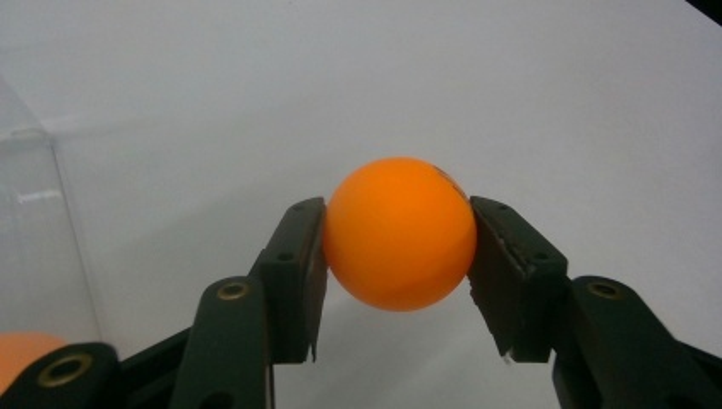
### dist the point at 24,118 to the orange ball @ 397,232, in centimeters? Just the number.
20.6

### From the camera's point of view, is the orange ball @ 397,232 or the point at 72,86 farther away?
point at 72,86

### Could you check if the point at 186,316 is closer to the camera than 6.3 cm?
No.

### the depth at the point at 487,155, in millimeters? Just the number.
224

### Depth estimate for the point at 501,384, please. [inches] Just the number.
6.3

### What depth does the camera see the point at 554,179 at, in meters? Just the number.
0.224

